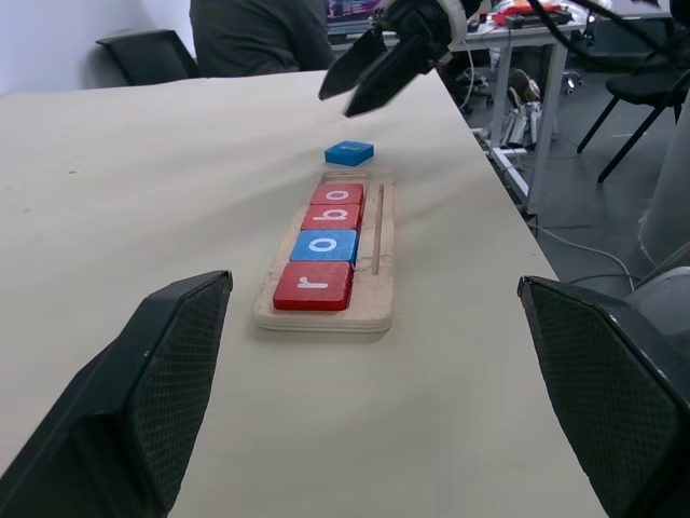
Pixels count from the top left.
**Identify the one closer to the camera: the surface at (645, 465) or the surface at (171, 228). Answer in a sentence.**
Out of the surface at (645, 465) and the surface at (171, 228), closest to the camera is the surface at (645, 465).

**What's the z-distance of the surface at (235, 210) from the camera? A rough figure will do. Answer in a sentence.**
The z-distance from the camera to the surface at (235, 210) is 12 inches.

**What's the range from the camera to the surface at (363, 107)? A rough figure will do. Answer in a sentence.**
Along the camera's viewing axis, the surface at (363, 107) is 13 inches out.

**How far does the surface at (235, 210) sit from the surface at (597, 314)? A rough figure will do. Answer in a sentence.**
The surface at (597, 314) and the surface at (235, 210) sit about 10 inches from each other.

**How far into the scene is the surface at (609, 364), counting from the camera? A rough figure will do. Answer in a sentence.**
The camera's distance to the surface at (609, 364) comes out to 3 inches.

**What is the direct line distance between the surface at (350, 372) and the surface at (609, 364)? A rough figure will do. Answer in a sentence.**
The distance of the surface at (350, 372) from the surface at (609, 364) is about 4 inches.

